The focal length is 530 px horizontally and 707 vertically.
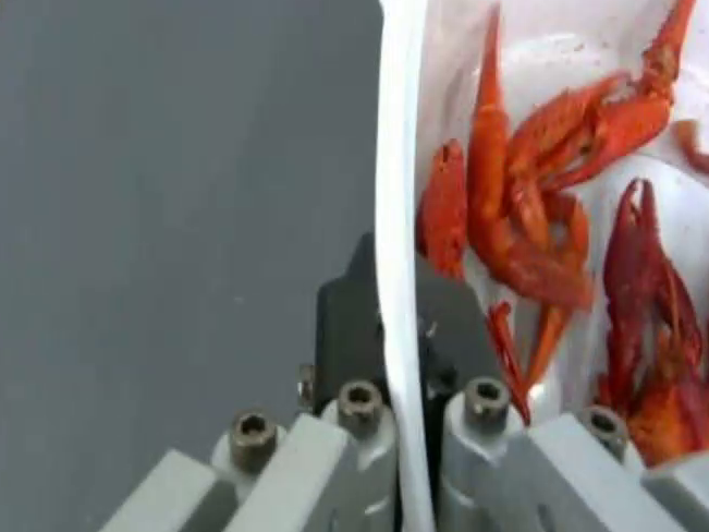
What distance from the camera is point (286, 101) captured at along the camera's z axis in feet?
0.631

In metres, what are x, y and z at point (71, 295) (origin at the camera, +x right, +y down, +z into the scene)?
(-0.087, 0.007, 0.160)

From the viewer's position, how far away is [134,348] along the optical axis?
0.521 ft

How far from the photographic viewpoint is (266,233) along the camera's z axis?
0.579 ft

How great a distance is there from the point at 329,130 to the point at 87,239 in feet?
0.282

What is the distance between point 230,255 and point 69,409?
0.192 feet

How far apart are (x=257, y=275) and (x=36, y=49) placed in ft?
0.327

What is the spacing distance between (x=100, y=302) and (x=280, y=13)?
4.11 inches

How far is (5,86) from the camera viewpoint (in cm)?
17.5

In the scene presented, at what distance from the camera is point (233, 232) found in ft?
0.573

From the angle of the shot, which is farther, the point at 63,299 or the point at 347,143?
the point at 347,143

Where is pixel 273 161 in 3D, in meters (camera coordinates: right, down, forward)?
(-0.028, -0.027, 0.185)

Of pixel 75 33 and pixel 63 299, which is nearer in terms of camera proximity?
pixel 63 299

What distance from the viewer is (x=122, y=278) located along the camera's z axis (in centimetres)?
16.4

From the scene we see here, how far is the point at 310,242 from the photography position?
7.02 inches

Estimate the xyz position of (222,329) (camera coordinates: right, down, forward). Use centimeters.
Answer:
(-4.1, 1.5, 16.5)

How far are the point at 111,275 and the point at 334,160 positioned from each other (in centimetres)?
8.0

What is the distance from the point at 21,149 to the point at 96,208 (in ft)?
0.098

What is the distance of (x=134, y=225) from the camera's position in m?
0.169

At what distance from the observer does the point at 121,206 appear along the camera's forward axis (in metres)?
0.170
